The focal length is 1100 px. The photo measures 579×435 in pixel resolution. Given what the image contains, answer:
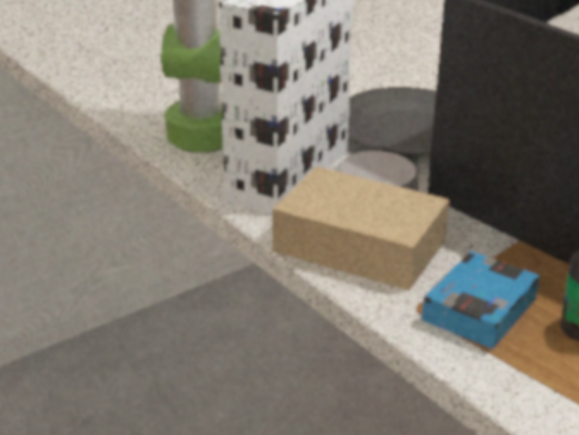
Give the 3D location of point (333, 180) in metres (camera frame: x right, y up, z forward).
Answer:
(0.042, 0.036, 1.063)

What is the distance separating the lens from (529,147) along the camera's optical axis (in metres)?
1.01

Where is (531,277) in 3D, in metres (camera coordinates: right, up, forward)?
(0.214, -0.053, 0.960)

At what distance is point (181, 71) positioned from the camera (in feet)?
3.84

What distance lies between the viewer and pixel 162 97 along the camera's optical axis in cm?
132.4

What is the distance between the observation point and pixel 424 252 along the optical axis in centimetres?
100.3

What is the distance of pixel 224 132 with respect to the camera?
107.8 centimetres

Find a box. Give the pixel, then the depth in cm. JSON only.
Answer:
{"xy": [479, 299], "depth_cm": 93.1}

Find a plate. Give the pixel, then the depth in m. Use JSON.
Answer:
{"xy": [393, 118], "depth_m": 1.278}

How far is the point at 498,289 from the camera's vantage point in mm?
944

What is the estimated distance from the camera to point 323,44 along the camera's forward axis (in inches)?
42.85

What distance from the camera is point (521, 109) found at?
3.278ft
